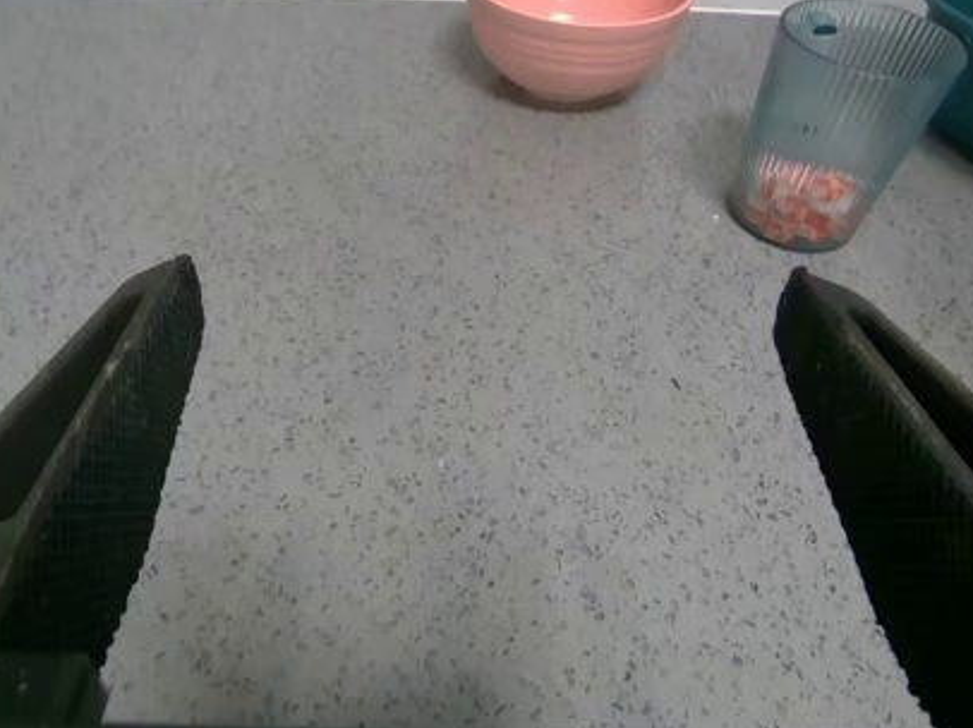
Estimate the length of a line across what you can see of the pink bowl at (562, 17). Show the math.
Actual span ≈ 12.6 cm
Edges: (473, 17), (684, 17)
Span in the image = 684 − 473 = 211 px
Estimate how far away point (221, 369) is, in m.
0.350
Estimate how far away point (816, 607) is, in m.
0.281
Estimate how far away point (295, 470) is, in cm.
31.4
